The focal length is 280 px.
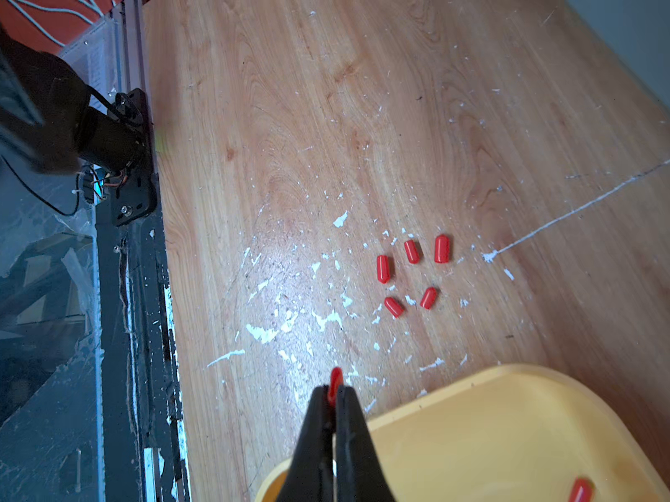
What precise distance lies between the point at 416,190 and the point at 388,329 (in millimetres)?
129

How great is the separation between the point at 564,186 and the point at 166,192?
454 mm

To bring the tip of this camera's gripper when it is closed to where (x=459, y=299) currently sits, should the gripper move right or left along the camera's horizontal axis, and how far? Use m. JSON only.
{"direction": "right", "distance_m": 0.107}

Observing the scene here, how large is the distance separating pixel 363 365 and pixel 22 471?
18.71 inches

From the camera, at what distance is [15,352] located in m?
0.43

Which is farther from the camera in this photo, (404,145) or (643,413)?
(404,145)

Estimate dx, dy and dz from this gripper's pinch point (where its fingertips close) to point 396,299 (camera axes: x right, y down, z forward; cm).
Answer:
(5.4, -0.7, 16.7)

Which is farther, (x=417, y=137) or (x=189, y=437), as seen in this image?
(x=189, y=437)

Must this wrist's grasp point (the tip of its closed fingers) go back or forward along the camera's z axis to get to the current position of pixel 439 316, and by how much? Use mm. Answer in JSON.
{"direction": "forward", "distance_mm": 152}

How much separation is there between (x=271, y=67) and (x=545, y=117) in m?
0.32

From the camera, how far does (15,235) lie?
0.48 metres

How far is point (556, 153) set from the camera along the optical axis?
0.24 metres

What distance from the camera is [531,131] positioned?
251 millimetres

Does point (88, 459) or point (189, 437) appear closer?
point (189, 437)

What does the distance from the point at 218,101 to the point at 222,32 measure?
112 millimetres

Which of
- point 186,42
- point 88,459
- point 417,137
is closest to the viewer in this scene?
point 417,137

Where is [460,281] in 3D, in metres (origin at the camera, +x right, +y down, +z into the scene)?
(0.112, 0.025, 0.247)

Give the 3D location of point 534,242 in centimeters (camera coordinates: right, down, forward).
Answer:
(16.9, -0.7, 23.4)

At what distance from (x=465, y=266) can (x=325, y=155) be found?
0.18m

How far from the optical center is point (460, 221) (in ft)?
0.84

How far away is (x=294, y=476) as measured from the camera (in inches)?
2.45

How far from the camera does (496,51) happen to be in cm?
27.5

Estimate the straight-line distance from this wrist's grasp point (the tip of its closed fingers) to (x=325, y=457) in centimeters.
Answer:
2.8

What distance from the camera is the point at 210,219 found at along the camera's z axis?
0.35 metres

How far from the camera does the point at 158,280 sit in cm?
36.4

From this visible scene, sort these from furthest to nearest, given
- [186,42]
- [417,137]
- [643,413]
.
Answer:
[186,42]
[417,137]
[643,413]

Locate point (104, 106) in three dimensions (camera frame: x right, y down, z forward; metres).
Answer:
(-0.352, -0.205, 0.435)
